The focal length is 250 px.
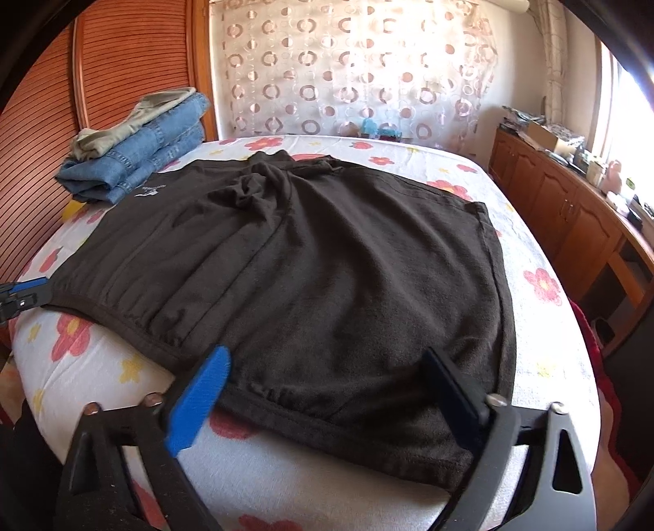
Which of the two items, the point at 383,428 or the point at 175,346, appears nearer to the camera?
the point at 383,428

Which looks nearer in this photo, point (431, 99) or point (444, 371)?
point (444, 371)

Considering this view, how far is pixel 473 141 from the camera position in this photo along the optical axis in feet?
5.687

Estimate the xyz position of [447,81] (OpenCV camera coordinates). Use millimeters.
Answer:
(979, -1593, 1445)

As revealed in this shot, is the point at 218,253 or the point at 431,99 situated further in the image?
the point at 431,99

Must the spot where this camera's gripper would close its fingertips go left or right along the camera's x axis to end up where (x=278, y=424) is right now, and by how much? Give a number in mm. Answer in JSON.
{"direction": "left", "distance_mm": 22}

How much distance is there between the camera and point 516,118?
1.288 m

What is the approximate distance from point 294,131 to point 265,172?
2.197 metres

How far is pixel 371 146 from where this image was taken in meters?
0.377

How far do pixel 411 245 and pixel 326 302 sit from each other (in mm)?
83

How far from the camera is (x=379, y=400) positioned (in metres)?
0.106

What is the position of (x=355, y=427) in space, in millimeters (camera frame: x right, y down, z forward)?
(13, 64, 100)

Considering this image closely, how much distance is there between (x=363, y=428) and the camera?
9.9 centimetres

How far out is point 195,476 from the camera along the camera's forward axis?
8.0cm

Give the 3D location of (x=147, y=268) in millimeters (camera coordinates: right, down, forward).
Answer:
(-138, -10, 169)

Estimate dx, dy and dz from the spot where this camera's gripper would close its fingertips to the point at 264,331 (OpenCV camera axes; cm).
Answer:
(-3.3, -1.0, 0.6)

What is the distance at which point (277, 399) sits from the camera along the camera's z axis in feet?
0.360

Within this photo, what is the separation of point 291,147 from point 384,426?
395 mm

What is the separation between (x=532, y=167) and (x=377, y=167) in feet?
5.491

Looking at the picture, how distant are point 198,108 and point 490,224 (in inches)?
20.57

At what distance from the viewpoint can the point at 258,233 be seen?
0.194 metres

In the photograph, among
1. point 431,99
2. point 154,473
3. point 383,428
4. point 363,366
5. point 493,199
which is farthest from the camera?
point 431,99

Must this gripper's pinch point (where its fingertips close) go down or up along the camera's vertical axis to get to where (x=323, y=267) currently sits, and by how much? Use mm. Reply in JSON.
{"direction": "up", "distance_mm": 46}

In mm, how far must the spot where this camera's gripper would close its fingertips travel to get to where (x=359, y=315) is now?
28

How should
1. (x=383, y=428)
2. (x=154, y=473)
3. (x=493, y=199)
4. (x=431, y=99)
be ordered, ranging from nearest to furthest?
(x=154, y=473)
(x=383, y=428)
(x=493, y=199)
(x=431, y=99)

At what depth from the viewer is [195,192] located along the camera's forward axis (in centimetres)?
25.7

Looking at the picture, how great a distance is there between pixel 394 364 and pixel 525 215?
1.840 m
